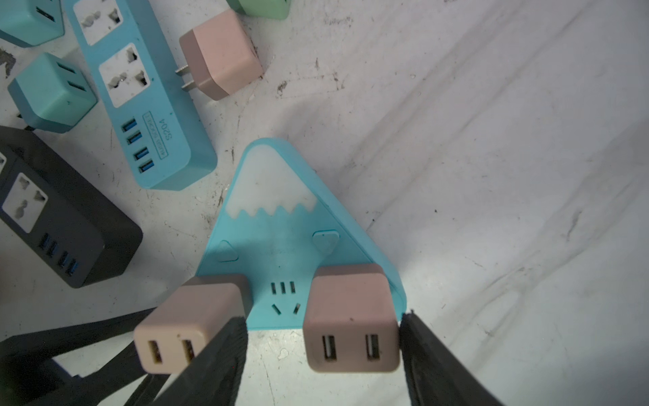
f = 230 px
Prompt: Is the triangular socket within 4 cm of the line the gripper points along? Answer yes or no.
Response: yes

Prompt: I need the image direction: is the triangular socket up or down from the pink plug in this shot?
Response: up

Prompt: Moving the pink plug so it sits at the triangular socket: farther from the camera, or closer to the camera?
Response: farther

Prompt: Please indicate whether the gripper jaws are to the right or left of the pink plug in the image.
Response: left

